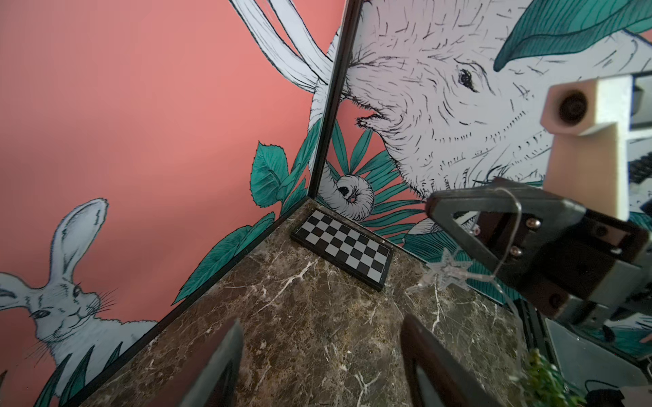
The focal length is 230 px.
The checkerboard — how long is it?
Around 27.1 cm

